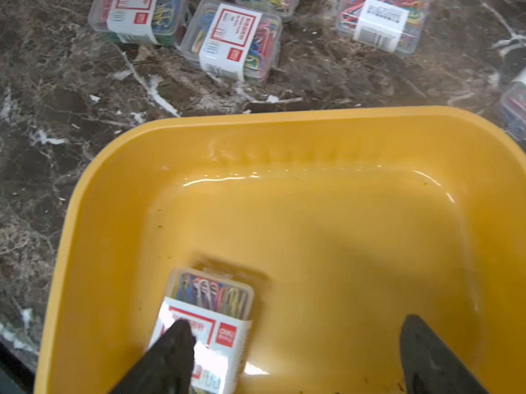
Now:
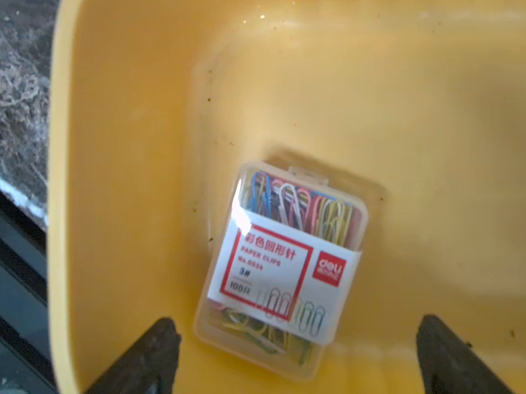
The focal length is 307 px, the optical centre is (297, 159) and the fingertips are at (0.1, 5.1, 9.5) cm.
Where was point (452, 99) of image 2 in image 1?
[307, 217]
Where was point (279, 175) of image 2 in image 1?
[198, 275]
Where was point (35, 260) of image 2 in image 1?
out of view
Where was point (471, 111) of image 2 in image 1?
[318, 223]
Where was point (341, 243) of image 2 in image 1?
[237, 316]
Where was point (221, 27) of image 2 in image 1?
[167, 184]
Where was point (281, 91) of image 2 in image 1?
[204, 219]
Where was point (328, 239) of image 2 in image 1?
[228, 314]
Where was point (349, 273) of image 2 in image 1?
[240, 336]
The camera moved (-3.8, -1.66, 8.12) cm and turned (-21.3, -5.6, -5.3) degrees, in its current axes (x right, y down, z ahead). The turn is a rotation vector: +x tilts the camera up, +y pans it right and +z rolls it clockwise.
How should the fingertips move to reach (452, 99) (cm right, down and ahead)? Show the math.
Match in image 1: (307, 217)
Lens distortion: small
Corrected for the turn = (307, 217) rotated by (21.3, 5.6, 5.3) degrees = (337, 104)
Parallax in x = 337 − 452 = -115 px
Pixels from centre = 337 − 297 = 40 px
Depth = (focal length × move right − pixels from centre × move ahead) ÷ parallax = (307 × (-3.8) − 40 × 8.12) ÷ (-115) = (-1166.6 − 324.8) ÷ (-115) = -1491.4 ÷ (-115) = 13.0 cm
Right of the camera = (x − centre x) × depth ÷ focal length = (452 − 297) × 13.0 ÷ 307 = 6.6 cm
Down from the camera = (y − centre y) × depth ÷ focal length = (99 − 159) × 13.0 ÷ 307 = -2.5 cm
Offset = (right, down, depth) − fingertips = (6.6, -2.5, 13.0) − (0.1, 5.1, 9.5) = (6.5, -7.6, 3.5) cm
Would closing now pinch that exact spot? no
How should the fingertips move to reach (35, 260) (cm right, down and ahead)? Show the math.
Match in image 1: out of view, so can't triangulate
Depth by eye ≈ 15.3 cm
Right of the camera ≈ -13.1 cm
Down from the camera ≈ 4.7 cm
Offset = (right, down, depth) − fingertips = (-13.1, 4.7, 15.3) − (0.1, 5.1, 9.5) = (-13.2, -0.4, 5.8) cm
Would closing now pinch that exact spot? no
